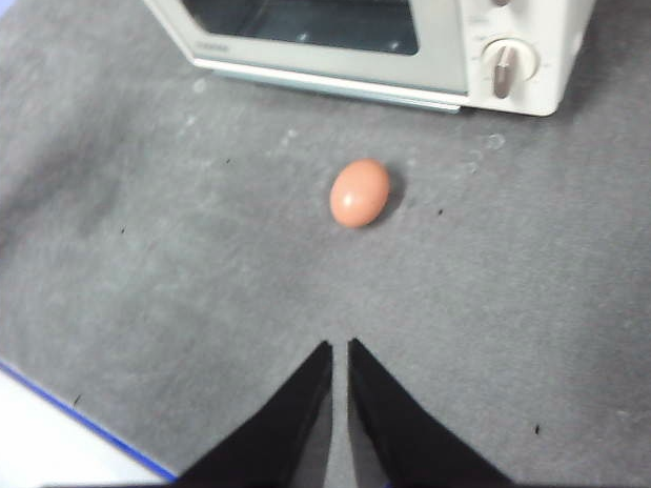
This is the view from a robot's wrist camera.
Input: Which is closer to the camera if you compare the point at 137,289 and the point at 540,308?
1) the point at 137,289
2) the point at 540,308
Output: 2) the point at 540,308
Input: Distance, the point at 64,473 to the point at 137,289?
1) 4.2 inches
2) 8.6 inches
3) 6.0 inches
4) 12.3 inches
Output: 3) 6.0 inches
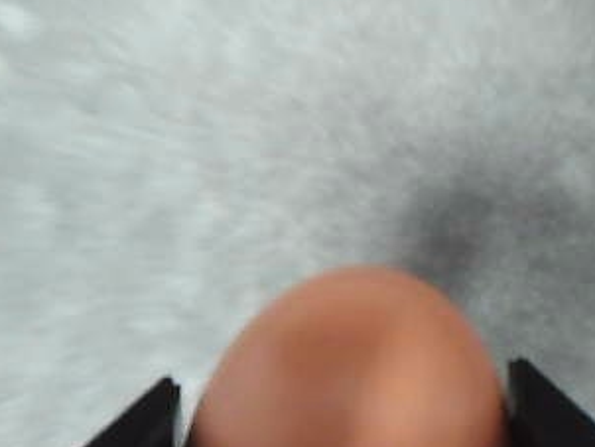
Input: Which is closer to the camera if you compare the point at 284,38 and the point at 363,367?
1) the point at 284,38
2) the point at 363,367
Output: 2) the point at 363,367
Input: Distance, the point at 349,95 to the point at 316,174?
1) 1.3 inches
2) 0.7 inches
Output: 2) 0.7 inches
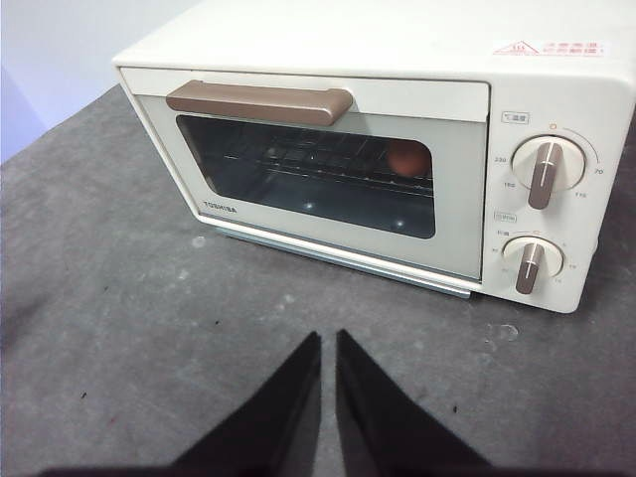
Input: Which is closer to the camera if you compare the point at 581,91 and the point at 524,275?
1) the point at 524,275
2) the point at 581,91
Output: 2) the point at 581,91
Input: Distance, the point at 468,274 to the point at 415,313?
1) 2.3 inches
2) 4.3 inches
3) 8.1 inches
Output: 1) 2.3 inches
